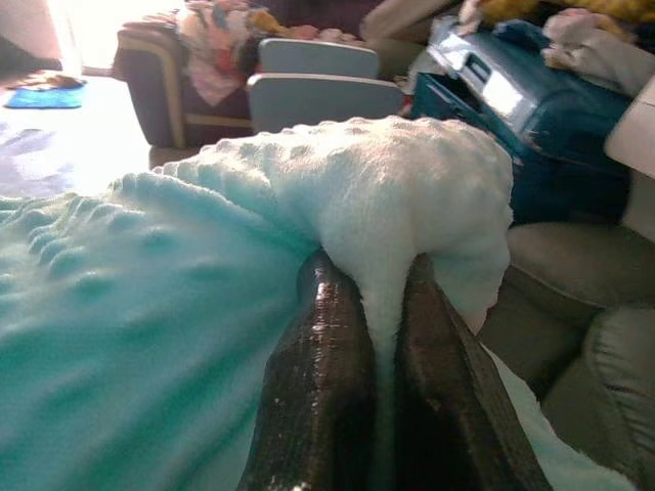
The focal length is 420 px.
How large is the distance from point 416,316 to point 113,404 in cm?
6.0

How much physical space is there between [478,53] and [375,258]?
967 mm

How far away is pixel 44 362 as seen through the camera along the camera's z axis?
0.085 m

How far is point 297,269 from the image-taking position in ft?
0.335

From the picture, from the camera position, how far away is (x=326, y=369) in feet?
0.191

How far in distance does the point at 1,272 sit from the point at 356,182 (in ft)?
0.367

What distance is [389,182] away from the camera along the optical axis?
8.0cm

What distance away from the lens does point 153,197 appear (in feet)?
0.431

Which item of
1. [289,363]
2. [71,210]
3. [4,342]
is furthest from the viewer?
[71,210]

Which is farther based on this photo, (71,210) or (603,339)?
(603,339)

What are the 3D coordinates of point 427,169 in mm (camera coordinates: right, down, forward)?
(23, -16, 94)

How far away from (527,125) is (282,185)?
2.313ft

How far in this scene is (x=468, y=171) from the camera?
0.349 feet

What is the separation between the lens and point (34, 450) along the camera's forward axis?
7.5 cm

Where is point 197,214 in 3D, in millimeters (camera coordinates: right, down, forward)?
(-37, -7, 118)

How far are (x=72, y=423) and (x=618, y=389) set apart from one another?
514mm

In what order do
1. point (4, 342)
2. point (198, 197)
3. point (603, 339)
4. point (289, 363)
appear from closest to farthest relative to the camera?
point (289, 363) → point (4, 342) → point (198, 197) → point (603, 339)

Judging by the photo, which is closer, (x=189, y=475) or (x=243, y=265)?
(x=189, y=475)

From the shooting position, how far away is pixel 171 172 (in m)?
0.160

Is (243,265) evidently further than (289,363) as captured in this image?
Yes

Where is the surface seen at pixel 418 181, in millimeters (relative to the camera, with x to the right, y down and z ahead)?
(20, -12, 87)

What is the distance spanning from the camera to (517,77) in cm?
76.0
